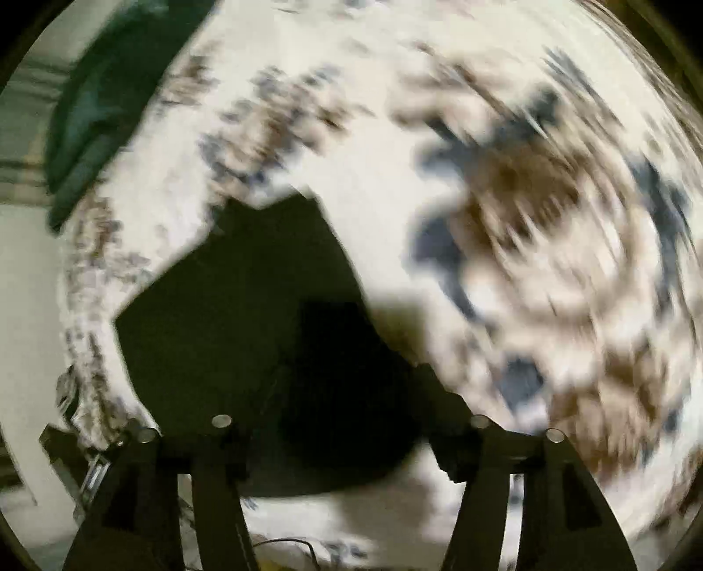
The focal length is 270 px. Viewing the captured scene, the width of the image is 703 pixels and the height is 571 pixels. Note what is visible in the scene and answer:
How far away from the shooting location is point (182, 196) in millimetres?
294

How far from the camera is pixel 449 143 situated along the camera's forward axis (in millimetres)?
179

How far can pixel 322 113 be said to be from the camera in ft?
0.725

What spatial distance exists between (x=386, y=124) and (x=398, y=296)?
14.8 cm

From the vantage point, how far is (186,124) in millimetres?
304

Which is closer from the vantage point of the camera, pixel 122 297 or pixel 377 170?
pixel 377 170

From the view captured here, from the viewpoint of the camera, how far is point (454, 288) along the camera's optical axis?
18.0 cm

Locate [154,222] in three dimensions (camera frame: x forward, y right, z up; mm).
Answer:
(321, -296, 115)

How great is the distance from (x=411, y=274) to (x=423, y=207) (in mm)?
51

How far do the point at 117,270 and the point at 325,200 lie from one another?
448 mm

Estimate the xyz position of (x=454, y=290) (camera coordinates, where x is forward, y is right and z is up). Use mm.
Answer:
(180, 73, 6)

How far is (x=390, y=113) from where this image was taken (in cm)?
19.6

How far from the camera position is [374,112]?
202 mm

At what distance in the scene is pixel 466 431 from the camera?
6.7 centimetres

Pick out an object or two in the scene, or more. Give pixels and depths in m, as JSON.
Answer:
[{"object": "bed", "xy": [359, 168], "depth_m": 0.209}]

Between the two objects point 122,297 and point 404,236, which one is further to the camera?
point 122,297

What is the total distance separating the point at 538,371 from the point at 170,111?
2.090 ft
